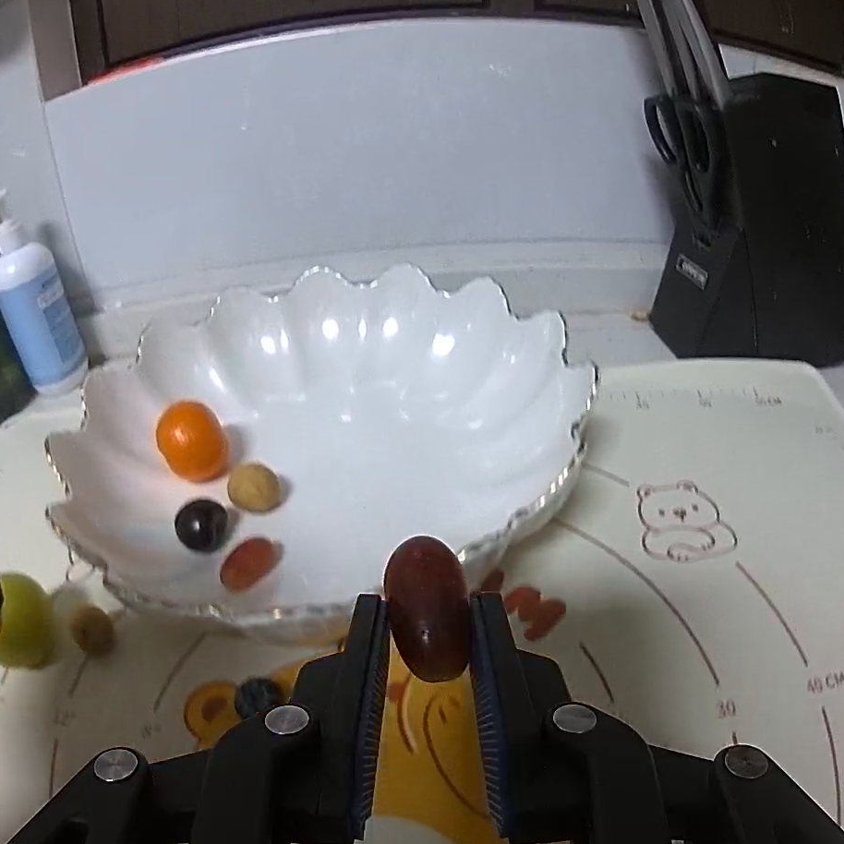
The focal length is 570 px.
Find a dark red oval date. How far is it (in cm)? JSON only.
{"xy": [426, 590], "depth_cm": 11.5}
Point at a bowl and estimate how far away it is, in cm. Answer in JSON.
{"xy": [400, 406], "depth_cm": 35.9}
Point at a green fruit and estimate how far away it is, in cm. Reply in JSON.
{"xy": [26, 635], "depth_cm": 20.9}
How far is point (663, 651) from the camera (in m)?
0.23
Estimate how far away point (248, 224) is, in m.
0.42
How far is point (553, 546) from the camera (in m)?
0.28
